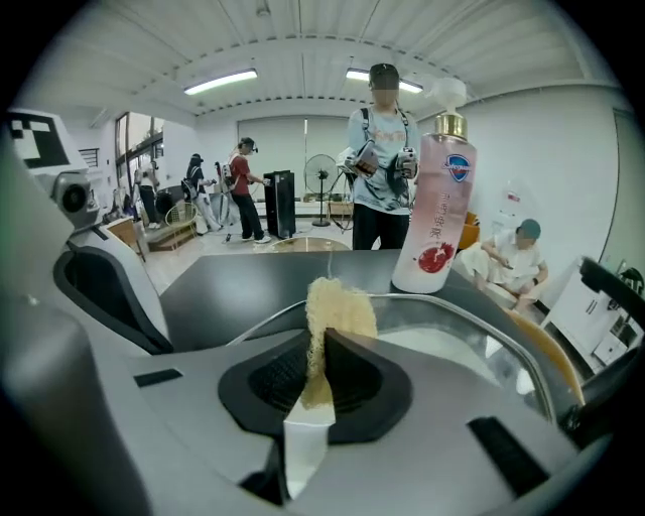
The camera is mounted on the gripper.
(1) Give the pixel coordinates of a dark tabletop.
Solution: (233, 278)
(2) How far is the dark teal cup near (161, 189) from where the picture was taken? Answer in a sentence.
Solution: The camera can't see the dark teal cup from here.
